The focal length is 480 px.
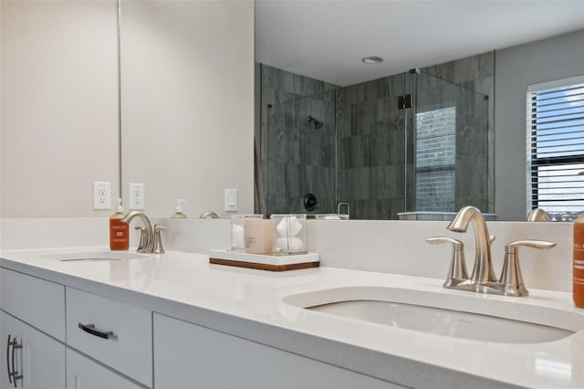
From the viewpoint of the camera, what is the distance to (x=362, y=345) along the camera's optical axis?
0.56m

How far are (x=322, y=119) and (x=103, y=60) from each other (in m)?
1.23

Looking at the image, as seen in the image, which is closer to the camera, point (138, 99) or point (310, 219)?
point (310, 219)

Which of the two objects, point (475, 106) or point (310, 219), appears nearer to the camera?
point (475, 106)

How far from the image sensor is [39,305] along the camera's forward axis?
52.9 inches

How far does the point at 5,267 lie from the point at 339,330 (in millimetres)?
1369

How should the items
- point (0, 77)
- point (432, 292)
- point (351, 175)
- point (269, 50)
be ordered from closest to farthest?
point (432, 292) → point (351, 175) → point (269, 50) → point (0, 77)

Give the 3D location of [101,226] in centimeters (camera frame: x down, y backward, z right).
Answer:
(14, -204, -80)

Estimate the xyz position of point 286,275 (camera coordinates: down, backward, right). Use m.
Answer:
(0.20, -1.18, -0.01)

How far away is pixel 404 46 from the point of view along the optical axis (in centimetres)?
117

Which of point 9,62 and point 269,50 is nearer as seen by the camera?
point 269,50

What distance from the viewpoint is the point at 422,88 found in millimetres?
1122

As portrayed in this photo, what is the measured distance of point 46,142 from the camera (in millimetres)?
1906

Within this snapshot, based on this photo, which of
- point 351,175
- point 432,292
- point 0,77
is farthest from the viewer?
point 0,77

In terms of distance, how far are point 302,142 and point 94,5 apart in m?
1.29

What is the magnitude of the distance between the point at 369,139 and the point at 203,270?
1.81 ft

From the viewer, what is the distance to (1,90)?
1.84m

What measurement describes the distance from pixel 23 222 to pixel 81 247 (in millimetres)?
235

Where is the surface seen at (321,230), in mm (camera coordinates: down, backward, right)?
(100, -1338, 82)

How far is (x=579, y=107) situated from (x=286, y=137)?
803 millimetres

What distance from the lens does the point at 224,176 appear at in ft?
6.00

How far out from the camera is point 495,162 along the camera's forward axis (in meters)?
0.98

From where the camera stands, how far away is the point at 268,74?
5.07 feet
